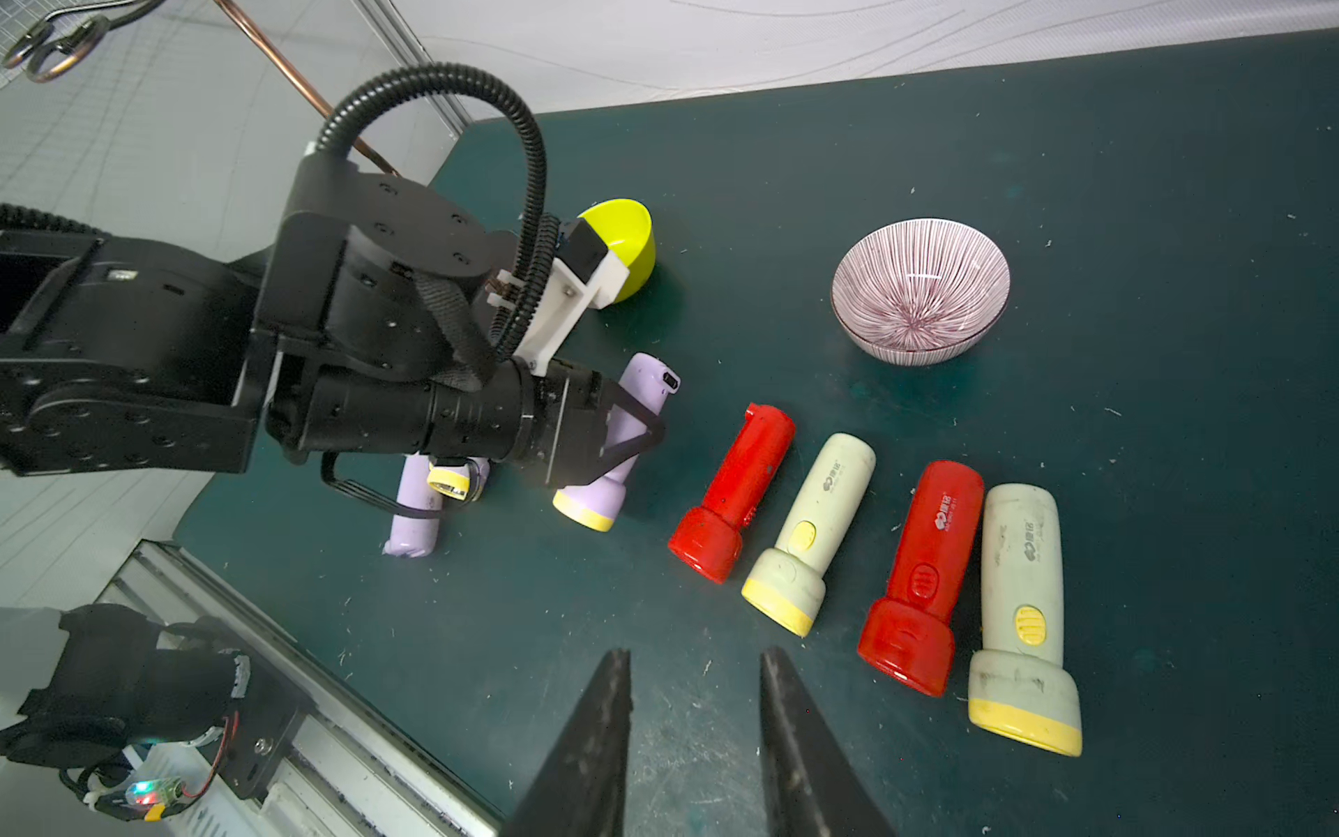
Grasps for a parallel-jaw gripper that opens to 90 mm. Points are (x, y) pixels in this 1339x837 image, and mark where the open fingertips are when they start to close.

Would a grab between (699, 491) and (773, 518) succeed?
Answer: Yes

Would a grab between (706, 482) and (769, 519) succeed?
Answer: Yes

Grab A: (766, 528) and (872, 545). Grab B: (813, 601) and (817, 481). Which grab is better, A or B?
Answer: A

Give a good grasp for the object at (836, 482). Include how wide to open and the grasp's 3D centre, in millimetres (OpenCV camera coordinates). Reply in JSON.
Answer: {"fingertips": [[781, 511], [858, 556]], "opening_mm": 56, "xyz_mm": [89, 78, 316]}

